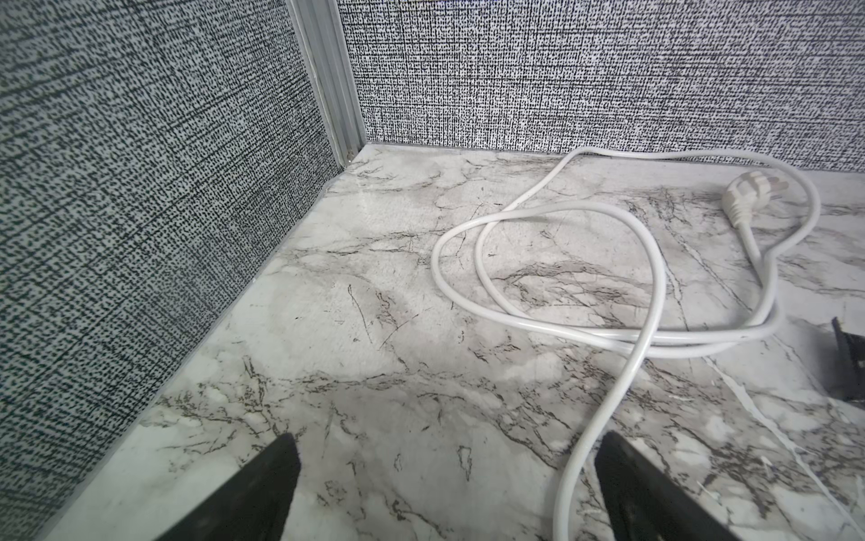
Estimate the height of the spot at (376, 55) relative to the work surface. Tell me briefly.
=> It's 88 mm up.
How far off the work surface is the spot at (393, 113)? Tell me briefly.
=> Its height is 25 mm.
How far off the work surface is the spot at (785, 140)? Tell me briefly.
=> Its height is 17 mm.
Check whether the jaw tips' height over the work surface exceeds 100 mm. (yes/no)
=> No
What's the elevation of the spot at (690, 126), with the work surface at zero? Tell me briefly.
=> It's 25 mm up.
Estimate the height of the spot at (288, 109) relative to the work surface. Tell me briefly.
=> Its height is 56 mm.
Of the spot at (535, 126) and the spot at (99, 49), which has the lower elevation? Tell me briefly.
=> It's the spot at (535, 126).
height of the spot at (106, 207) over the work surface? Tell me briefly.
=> Its height is 70 mm.
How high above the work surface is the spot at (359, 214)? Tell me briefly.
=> It's 0 mm up.
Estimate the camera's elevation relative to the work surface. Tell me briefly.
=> The camera is at 183 mm.
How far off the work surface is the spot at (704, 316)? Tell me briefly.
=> Its height is 0 mm.
